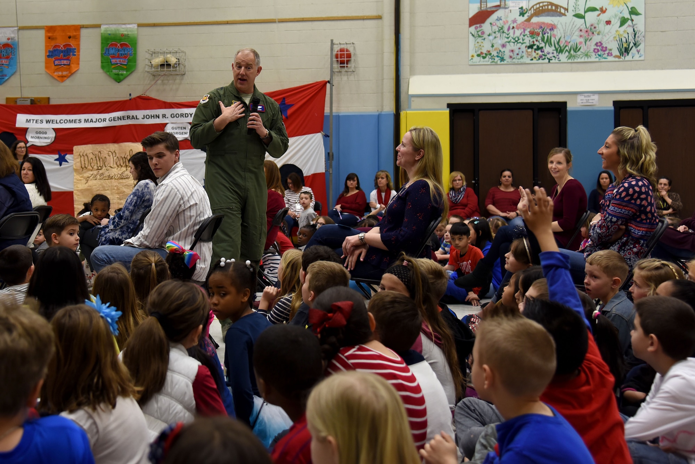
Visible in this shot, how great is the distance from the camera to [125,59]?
29.7ft

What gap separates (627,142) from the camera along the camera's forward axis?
3.00 meters

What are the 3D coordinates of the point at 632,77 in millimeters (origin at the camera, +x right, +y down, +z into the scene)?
(3953, -2139, 8180)

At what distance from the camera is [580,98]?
27.0 ft

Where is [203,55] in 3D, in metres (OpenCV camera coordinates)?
(-2.18, -2.68, 8.97)

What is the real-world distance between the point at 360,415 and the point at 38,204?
5.26 m

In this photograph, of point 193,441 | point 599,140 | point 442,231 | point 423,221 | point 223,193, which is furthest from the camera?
point 599,140

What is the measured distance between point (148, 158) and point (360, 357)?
2.40 metres

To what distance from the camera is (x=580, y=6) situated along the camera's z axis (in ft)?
26.9

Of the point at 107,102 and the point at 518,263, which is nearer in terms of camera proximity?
the point at 518,263

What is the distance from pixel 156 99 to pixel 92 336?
25.9ft

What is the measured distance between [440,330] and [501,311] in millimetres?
772

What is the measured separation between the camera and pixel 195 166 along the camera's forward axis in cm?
868

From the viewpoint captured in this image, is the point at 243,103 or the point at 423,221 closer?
the point at 423,221

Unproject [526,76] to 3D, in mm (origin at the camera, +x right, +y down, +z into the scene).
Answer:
(2538, -2210, 8375)

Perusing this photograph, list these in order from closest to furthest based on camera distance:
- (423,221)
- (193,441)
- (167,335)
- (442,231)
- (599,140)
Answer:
(193,441)
(167,335)
(423,221)
(442,231)
(599,140)

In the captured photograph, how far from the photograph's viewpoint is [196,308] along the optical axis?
6.08 ft

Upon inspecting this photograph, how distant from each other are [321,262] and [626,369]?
4.05 ft

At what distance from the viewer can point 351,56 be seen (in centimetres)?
870

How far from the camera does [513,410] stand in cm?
127

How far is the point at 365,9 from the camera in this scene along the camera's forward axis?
8.66 meters

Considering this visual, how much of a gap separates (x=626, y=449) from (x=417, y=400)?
0.53m
